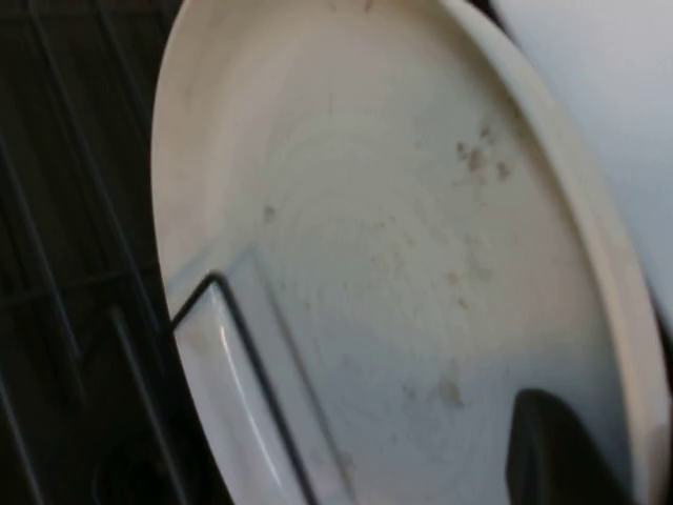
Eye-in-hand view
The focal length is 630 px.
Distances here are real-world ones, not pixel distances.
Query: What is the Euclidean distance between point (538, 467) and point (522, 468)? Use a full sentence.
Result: Between point (538, 467) and point (522, 468), the distance is 1.8 centimetres.
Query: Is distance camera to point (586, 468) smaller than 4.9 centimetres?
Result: No.
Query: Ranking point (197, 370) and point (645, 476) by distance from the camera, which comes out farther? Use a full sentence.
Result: Seen from the camera, of point (197, 370) and point (645, 476) the further one is point (197, 370).
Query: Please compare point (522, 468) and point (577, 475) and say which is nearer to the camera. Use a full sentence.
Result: When point (522, 468) and point (577, 475) are compared by distance to the camera, the closer is point (577, 475).
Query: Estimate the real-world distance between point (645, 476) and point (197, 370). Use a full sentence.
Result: A string stretched from point (645, 476) to point (197, 370) would measure 18.3 centimetres.
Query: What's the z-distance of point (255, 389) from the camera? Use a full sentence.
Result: Point (255, 389) appears at a camera distance of 24.9 centimetres.
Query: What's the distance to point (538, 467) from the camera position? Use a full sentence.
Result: From the look of it, point (538, 467) is 8.6 centimetres from the camera.
